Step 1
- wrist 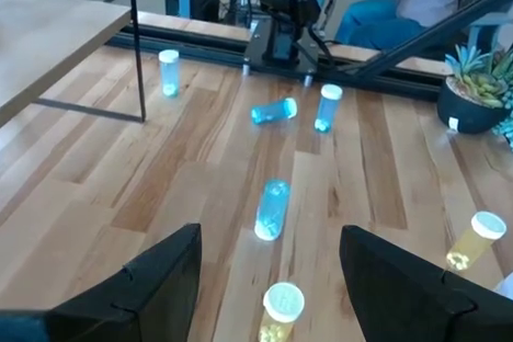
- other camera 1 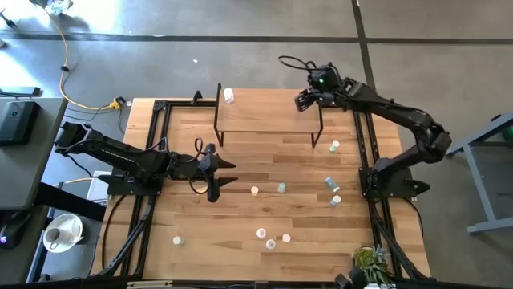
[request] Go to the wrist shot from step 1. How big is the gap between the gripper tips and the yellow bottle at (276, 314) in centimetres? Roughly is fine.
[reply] 14cm
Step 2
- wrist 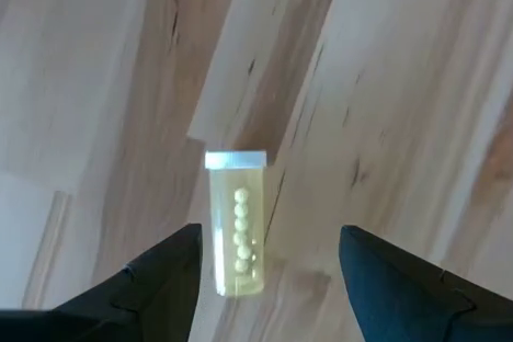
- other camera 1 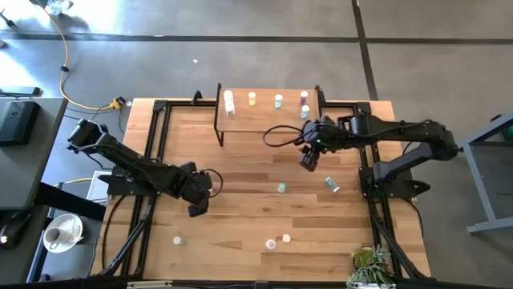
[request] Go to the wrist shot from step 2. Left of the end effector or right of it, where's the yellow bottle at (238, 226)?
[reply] left
